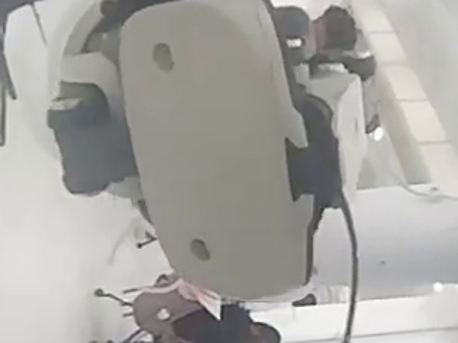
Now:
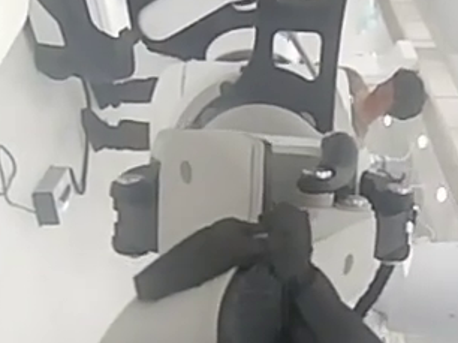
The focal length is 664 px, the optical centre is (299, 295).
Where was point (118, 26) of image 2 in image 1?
out of view
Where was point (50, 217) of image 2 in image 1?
out of view
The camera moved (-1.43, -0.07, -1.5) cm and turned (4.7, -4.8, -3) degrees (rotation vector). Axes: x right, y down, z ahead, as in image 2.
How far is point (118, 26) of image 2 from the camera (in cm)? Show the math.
Same point in image 1: out of view, so can't triangulate
Depth by eye ≈ 220.9 cm
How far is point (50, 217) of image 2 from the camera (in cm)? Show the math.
Same point in image 1: out of view, so can't triangulate
Depth by eye ≈ 239.1 cm
